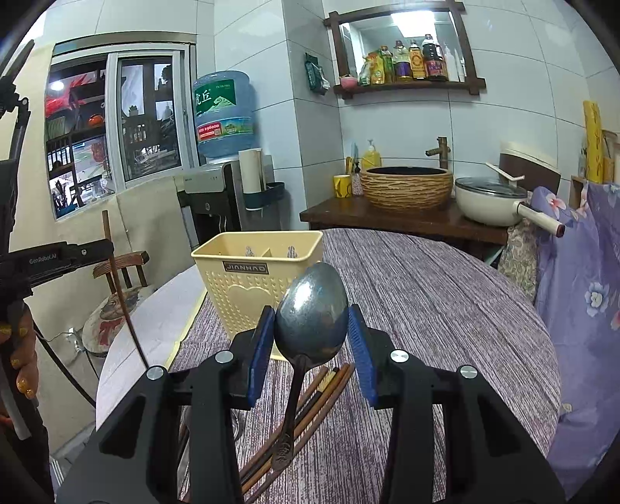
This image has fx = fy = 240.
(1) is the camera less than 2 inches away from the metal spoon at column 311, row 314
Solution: No.
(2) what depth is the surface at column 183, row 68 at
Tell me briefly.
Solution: The surface at column 183, row 68 lies at roughly 32.2 inches from the camera.
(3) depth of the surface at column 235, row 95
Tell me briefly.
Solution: The camera is separated from the surface at column 235, row 95 by 30.9 inches.
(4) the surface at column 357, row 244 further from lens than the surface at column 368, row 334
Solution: Yes.
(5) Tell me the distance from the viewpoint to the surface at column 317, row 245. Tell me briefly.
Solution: The z-distance from the camera to the surface at column 317, row 245 is 9.5 inches.
